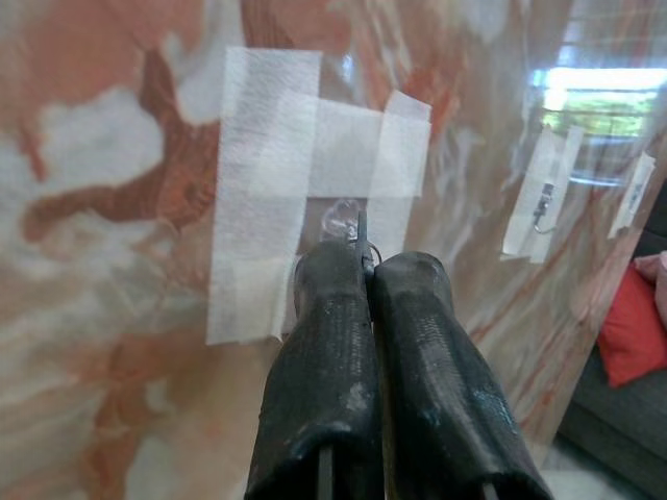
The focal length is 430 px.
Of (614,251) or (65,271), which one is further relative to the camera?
(614,251)

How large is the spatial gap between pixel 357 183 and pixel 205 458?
120 millimetres

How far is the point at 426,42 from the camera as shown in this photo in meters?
0.16

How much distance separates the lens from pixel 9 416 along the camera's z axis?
0.11 m

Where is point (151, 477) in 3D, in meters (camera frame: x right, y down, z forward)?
(-0.064, 0.079, 0.145)

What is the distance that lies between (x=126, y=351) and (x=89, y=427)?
25 millimetres

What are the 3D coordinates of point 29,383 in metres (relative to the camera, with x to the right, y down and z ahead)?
(-0.079, 0.035, 0.108)

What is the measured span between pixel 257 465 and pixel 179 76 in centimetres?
9.2

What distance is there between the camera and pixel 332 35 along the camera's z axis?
5.17 inches

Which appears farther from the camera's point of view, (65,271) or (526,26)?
(526,26)

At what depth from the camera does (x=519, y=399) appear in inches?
18.50

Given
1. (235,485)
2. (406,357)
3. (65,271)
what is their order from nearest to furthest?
(406,357) → (65,271) → (235,485)

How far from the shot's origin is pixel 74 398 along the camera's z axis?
0.12 m

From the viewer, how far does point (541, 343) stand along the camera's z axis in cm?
45.2

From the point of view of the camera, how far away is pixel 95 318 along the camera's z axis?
11.3cm

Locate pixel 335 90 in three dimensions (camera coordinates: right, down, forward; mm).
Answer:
(-1, -52, 140)

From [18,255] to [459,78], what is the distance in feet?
0.57

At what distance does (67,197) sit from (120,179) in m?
0.01

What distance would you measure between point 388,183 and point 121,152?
0.341 ft

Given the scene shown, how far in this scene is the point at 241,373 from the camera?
0.16 meters

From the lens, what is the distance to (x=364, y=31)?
13.9cm

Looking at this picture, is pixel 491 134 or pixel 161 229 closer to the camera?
pixel 161 229

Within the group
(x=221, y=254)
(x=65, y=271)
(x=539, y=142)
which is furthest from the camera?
(x=539, y=142)
